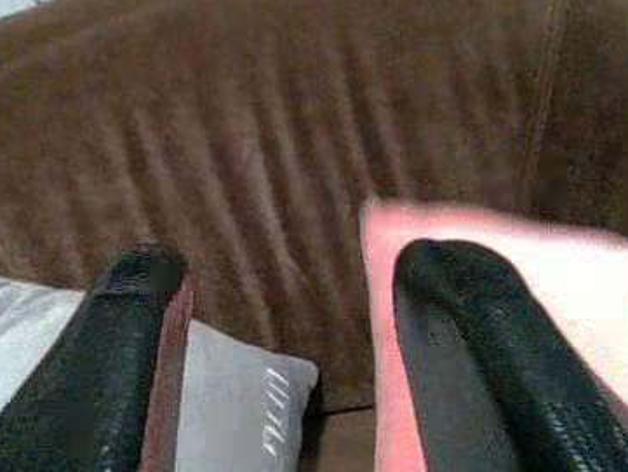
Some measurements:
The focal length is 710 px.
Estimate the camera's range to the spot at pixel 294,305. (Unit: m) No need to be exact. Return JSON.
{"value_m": 0.58}

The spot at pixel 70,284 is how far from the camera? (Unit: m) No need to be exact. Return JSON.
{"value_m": 0.54}

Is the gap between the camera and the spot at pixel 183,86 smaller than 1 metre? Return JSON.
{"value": true}

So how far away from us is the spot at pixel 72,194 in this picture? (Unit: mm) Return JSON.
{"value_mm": 533}

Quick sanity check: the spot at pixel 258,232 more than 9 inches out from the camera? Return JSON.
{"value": true}

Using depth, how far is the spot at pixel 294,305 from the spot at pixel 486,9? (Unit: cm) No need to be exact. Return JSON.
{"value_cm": 27}

